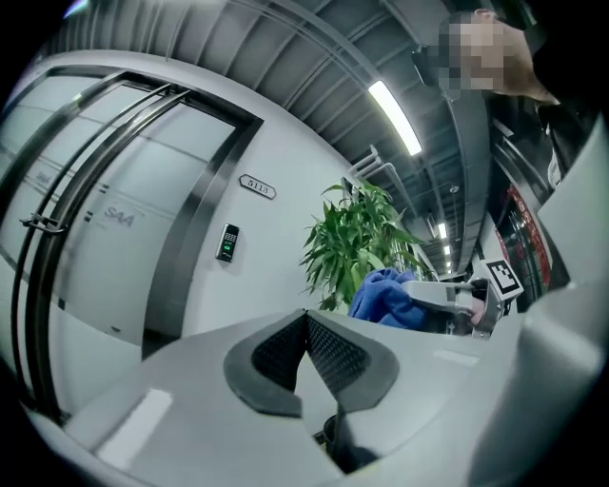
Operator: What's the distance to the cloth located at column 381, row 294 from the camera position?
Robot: 6.4 inches.
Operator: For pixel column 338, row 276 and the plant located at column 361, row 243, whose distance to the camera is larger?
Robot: The plant located at column 361, row 243.
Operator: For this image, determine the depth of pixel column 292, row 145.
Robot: 52.3 inches.
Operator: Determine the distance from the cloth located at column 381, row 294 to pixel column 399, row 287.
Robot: 1.0 inches.
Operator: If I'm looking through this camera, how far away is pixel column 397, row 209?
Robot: 122.7 inches.
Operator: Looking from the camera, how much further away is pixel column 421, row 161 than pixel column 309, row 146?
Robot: 12.8 inches.
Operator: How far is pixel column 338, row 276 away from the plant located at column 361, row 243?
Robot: 8.3 inches.
